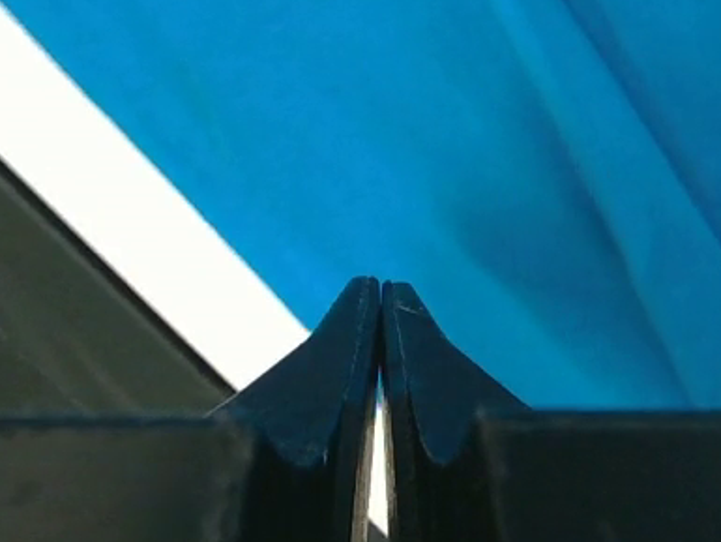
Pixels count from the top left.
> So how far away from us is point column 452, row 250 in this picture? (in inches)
~6.8 inches
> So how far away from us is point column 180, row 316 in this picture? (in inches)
~9.1 inches
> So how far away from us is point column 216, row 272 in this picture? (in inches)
~8.5 inches
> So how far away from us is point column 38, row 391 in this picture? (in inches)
~11.4 inches
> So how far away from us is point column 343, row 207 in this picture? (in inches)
~7.1 inches
